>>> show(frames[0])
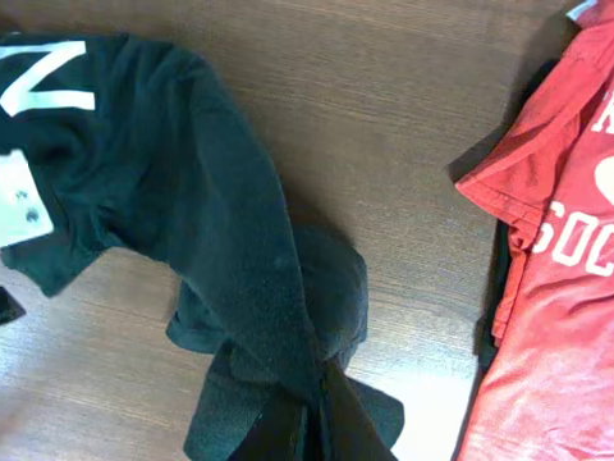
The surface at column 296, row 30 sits 0.422 m from the camera.
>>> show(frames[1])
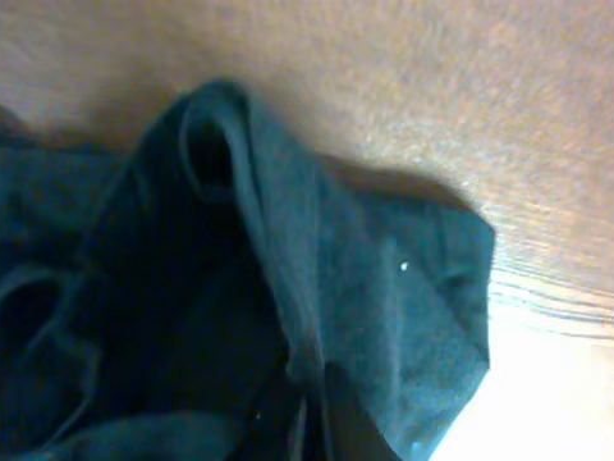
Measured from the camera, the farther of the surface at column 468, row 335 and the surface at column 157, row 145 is the surface at column 468, row 335.
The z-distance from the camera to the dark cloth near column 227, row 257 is 0.171 m.
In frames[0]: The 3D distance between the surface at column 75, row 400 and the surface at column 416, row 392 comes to 0.351 m.
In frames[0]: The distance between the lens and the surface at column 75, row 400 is 0.428 m.
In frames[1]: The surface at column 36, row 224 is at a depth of 0.158 m.
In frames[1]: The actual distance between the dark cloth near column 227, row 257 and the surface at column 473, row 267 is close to 0.122 m.
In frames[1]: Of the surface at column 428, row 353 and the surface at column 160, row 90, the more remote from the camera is the surface at column 428, row 353.
